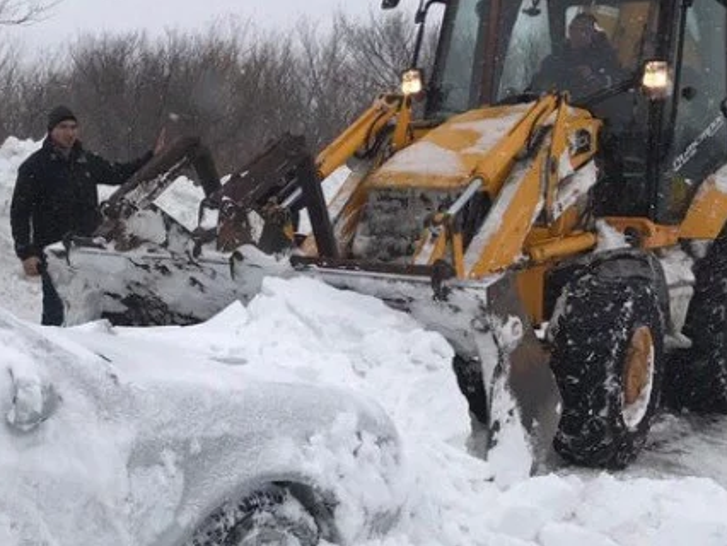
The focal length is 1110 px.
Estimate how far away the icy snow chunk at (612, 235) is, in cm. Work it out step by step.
Endpoints: (596, 245), (630, 245)
True size ≈ 19.5 cm
Apparent size = 630 − 596 = 34 px
Distance from the camera = focal length × true size / apparent size = 1110 × 19.5 / 34 = 636.6 cm
